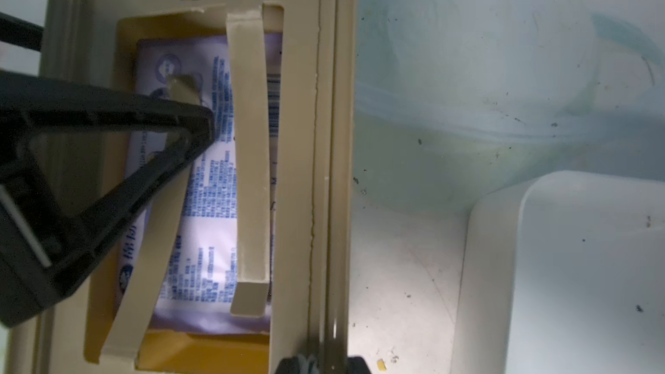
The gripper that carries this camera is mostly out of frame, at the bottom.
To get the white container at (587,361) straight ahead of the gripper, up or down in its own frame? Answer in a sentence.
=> In the gripper's frame, the vertical direction toward the white container at (587,361) is down.
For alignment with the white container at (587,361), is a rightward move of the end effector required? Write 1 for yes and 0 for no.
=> 1
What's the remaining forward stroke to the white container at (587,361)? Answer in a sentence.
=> The forward distance from the fingertips along the gripper's pointing direction to the white container at (587,361) is 5.3 centimeters.
